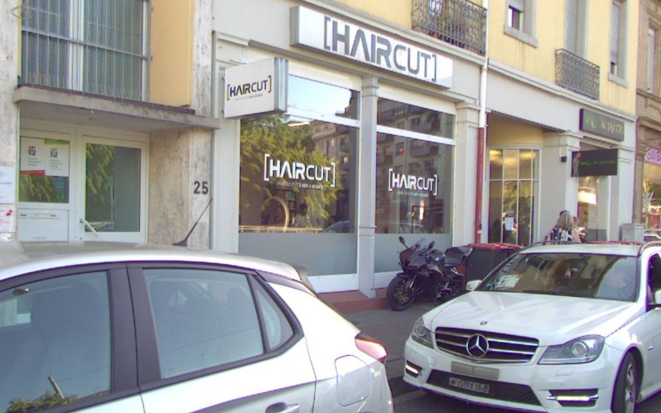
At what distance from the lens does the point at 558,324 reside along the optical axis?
521 centimetres

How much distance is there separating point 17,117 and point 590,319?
5350mm

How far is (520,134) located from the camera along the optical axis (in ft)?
53.5

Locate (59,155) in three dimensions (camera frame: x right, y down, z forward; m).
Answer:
(-3.19, -0.59, 7.11)

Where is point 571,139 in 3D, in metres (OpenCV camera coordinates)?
(5.58, -1.51, 16.33)

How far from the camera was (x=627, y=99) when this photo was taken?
19224 millimetres

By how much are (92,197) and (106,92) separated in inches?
82.3

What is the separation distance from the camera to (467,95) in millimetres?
12553

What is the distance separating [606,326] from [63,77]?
601 cm

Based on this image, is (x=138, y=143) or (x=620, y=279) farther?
(x=138, y=143)

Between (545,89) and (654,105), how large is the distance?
7.49 m

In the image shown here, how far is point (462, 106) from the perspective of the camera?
41.8 ft

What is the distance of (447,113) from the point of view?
492 inches

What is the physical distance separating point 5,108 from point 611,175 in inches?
681

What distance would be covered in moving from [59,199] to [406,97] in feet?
21.0

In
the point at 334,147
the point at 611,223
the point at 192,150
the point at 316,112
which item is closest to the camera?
the point at 192,150

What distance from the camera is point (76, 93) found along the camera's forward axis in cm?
614

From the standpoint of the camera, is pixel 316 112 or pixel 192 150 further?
pixel 316 112

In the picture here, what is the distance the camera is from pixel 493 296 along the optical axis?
6.02 m

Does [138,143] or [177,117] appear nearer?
[177,117]

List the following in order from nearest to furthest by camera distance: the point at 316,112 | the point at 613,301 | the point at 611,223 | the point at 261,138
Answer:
the point at 613,301
the point at 316,112
the point at 261,138
the point at 611,223

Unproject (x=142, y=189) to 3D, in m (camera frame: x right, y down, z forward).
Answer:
(-2.42, -0.22, 7.90)

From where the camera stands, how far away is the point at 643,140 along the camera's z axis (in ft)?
65.6
